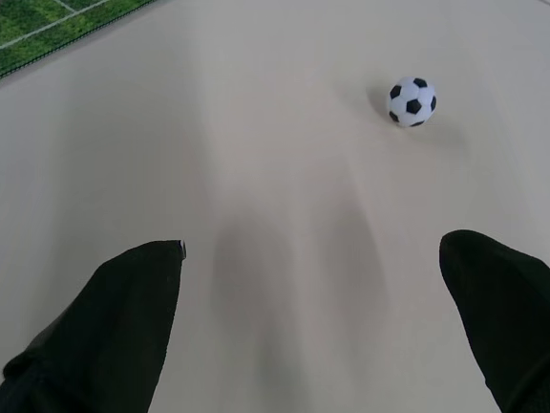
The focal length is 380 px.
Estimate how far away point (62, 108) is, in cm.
15.1
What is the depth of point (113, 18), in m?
0.18
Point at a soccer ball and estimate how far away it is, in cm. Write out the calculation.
Pixel: (412, 100)
Endpoints: (411, 77), (411, 126)
Apparent size = 126 - 77 = 49 px
Physical size: about 2.3 cm
Depth = focal length * physical size / apparent size = 380 * 2.3 / 49 = 17.8 cm
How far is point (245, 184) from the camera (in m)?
0.15
